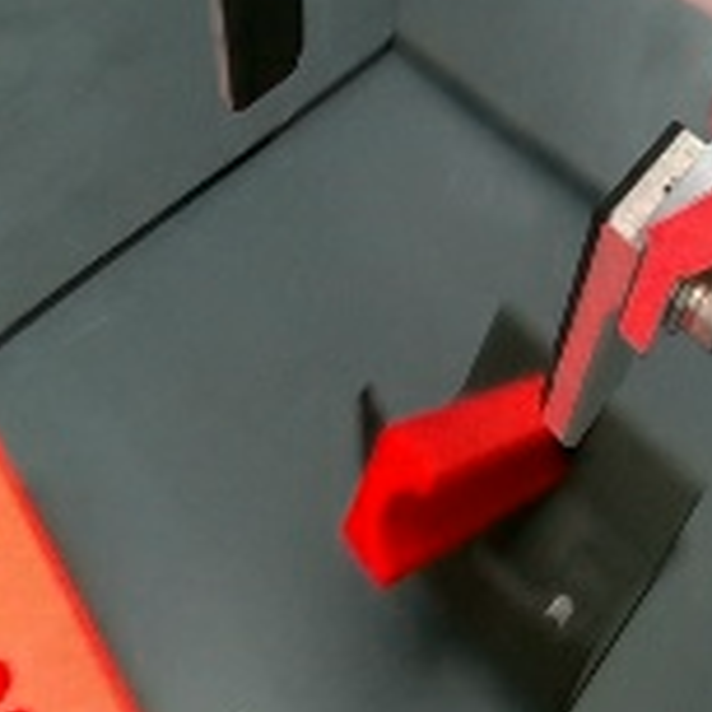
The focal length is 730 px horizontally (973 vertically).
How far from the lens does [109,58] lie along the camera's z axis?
1.484 feet

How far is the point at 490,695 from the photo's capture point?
0.325 meters

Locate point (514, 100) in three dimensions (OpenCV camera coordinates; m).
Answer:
(0.108, -0.131, 0.498)

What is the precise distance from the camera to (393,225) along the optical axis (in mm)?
469

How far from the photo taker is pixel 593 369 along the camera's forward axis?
11.7cm

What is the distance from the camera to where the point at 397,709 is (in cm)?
32.3

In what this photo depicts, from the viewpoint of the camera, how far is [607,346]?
4.48 inches

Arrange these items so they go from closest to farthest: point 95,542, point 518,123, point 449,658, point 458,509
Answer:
point 458,509 → point 449,658 → point 95,542 → point 518,123

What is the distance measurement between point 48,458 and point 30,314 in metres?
0.082

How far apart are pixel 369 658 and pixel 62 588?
136 millimetres

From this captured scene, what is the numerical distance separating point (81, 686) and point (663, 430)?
0.980ft

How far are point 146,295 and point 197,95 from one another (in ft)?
0.357

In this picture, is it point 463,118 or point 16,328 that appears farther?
point 463,118

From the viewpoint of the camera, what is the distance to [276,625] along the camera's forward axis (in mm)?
344

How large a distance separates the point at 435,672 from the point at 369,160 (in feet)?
0.884

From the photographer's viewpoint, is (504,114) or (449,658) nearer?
(449,658)

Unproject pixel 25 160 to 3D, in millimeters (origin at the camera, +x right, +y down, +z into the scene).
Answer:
(-196, -87, 431)

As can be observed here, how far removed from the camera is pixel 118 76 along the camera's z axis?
1.494 feet

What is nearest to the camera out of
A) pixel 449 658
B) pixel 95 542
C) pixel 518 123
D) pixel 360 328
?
pixel 449 658

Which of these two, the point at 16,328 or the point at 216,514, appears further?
the point at 16,328

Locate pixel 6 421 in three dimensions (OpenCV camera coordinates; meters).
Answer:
(-0.195, 0.027, 0.405)

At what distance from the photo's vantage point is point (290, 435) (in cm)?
39.5

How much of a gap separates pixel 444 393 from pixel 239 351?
119 mm
